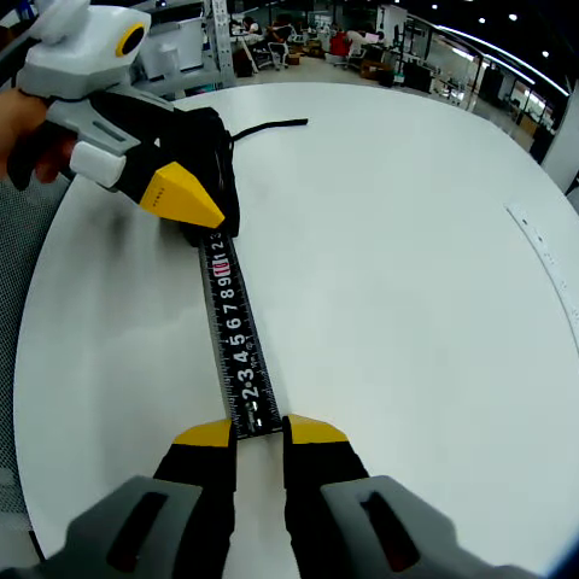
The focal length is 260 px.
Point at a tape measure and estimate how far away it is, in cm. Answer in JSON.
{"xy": [246, 382], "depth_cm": 11.9}
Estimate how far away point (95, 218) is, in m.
0.21
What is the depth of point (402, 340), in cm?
13.9
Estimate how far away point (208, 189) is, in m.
0.14
